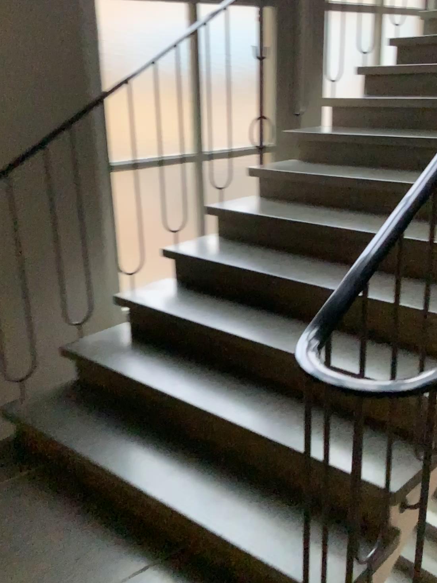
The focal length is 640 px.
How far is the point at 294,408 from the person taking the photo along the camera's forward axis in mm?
2190

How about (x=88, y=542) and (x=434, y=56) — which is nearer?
(x=88, y=542)

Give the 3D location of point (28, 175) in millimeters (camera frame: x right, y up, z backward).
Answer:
(-865, 526, -2913)

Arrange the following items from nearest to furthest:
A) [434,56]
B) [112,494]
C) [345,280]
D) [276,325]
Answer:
[345,280]
[112,494]
[276,325]
[434,56]

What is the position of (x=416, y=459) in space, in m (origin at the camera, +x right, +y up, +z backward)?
(0.58, -0.50, -1.87)

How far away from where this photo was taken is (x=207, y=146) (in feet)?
12.0

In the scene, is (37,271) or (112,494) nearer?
(112,494)

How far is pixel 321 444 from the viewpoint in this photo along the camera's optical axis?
6.16ft

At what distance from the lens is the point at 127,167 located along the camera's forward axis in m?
3.37

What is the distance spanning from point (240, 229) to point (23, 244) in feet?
3.39

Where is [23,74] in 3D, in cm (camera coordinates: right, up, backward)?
(-85, 94, -277)

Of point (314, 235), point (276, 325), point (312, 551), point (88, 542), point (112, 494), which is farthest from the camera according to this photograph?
point (314, 235)

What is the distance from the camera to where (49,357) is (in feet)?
10.5

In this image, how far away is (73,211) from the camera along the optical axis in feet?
10.0

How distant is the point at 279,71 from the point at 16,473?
2815mm

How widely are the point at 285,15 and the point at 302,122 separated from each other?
72cm

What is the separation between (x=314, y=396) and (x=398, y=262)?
3.05ft

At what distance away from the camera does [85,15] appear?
2.93m

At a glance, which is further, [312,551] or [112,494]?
[112,494]

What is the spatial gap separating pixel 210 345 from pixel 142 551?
0.89m

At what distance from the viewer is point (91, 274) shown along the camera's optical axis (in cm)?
323

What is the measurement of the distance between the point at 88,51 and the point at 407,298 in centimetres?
190

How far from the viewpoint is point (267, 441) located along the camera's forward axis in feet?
6.62
